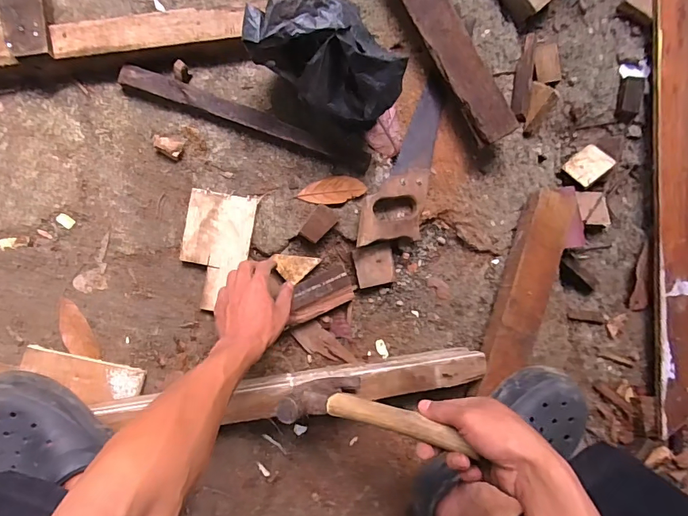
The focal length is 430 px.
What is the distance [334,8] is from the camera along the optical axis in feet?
1.741

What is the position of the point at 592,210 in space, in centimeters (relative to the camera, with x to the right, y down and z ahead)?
(38.5, -7.4, 71.1)

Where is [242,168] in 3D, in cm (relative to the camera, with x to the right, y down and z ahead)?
(-15.9, -13.9, 65.0)

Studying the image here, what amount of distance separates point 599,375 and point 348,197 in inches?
18.36

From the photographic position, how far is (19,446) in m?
0.456

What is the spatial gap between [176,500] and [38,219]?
20.32 inches

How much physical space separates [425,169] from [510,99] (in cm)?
18.7

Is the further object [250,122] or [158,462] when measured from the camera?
[250,122]

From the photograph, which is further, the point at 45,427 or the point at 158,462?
the point at 45,427

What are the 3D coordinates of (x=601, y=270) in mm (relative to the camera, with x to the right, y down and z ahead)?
(404, 20, 722)

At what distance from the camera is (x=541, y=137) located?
71.7 centimetres

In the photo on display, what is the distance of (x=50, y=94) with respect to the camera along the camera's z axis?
2.018ft

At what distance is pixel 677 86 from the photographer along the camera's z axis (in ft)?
2.330

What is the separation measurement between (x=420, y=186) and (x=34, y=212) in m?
0.588

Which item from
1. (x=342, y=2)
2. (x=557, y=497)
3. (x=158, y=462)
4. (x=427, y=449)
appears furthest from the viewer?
(x=342, y=2)

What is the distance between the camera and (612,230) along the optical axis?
732mm

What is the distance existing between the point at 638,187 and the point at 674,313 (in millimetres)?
206

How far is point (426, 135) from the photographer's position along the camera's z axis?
67.9 cm

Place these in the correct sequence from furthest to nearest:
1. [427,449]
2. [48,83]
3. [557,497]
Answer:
[48,83] > [427,449] > [557,497]

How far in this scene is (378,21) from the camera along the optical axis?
0.699 metres

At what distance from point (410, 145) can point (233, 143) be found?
0.273m

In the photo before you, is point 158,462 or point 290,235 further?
point 290,235

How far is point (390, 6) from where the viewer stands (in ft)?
2.297
